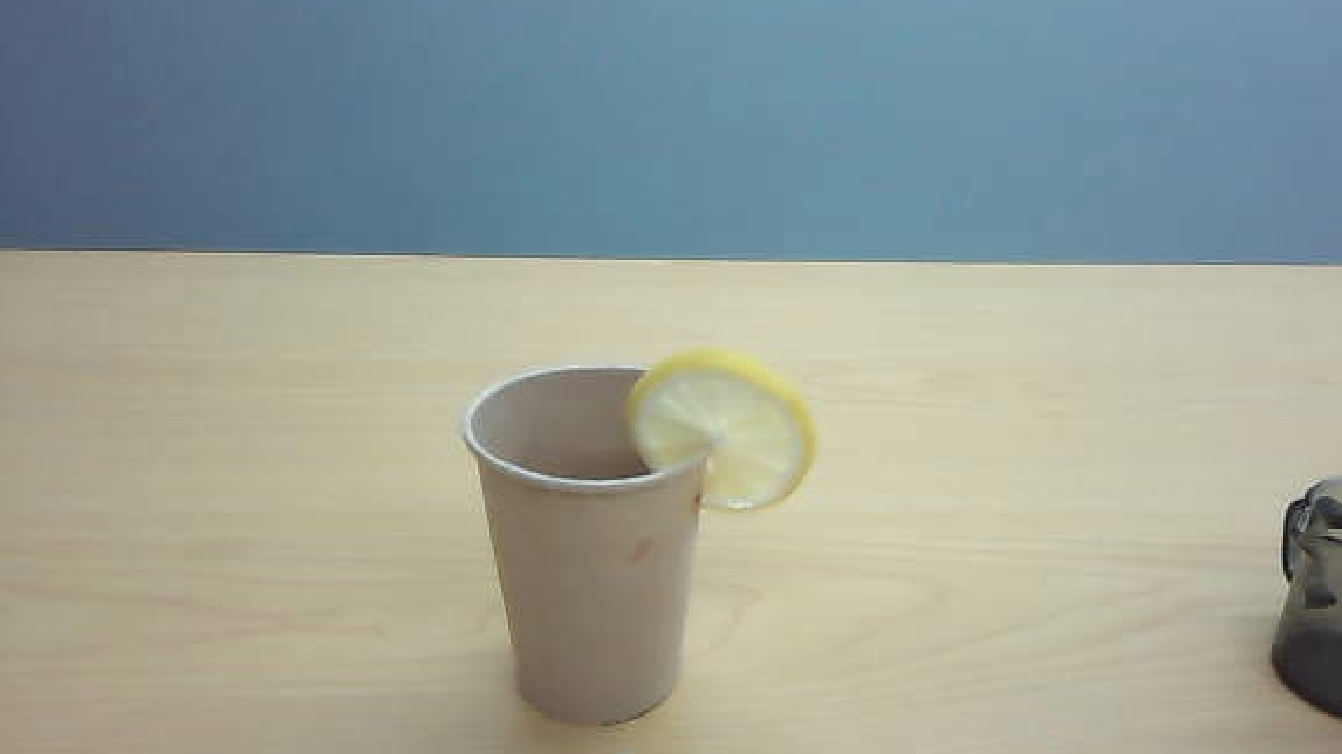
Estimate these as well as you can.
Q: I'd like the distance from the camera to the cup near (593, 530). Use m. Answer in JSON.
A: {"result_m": 0.287}
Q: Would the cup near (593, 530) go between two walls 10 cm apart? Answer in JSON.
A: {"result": true}
